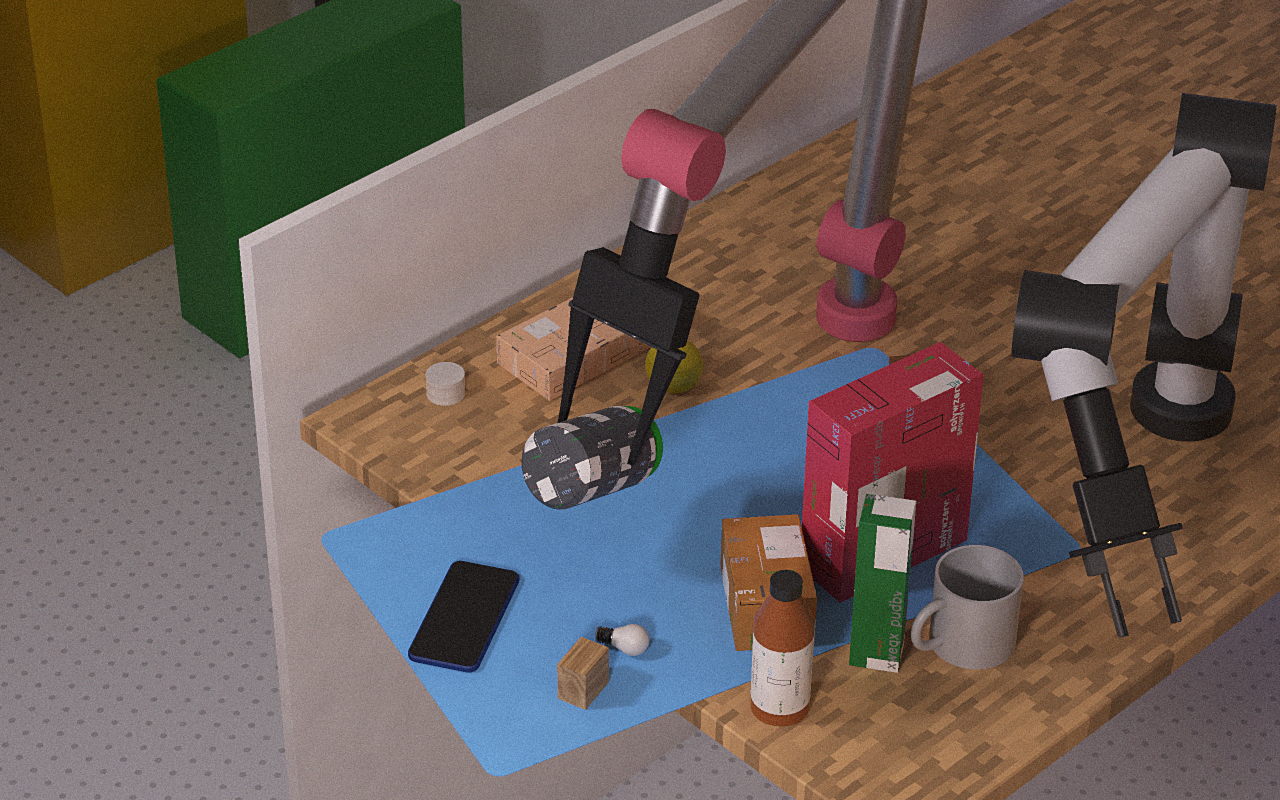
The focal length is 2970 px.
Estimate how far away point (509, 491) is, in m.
3.065
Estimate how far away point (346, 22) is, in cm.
472.6
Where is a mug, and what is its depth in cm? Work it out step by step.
Pixel: (973, 608)
Opposite edges: (952, 664), (998, 549)
Span in pixels = √((998 - 952)² + (664 - 549)²) = 124 px
Real span ≈ 12.0 cm
Distance = focal length · real span / span in pixels = 2970 · 12.0 / 124 = 287.4 cm
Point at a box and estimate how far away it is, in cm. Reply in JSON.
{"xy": [893, 455], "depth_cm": 285.8}
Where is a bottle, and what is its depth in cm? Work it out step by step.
Pixel: (782, 653)
Opposite edges: (753, 646), (812, 649)
Span in pixels = √((812 - 753)² + (649 - 646)²) = 59 px
Real span ≈ 5.5 cm
Distance = focal length · real span / span in pixels = 2970 · 5.5 / 59 = 276.9 cm
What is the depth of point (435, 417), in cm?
316.2
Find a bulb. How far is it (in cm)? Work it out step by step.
Pixel: (624, 638)
Opposite edges: (595, 640), (648, 640)
Span in pixels = 648 - 595 = 53 px
Real span ≈ 5.3 cm
Distance = focal length · real span / span in pixels = 2970 · 5.3 / 53 = 297.0 cm
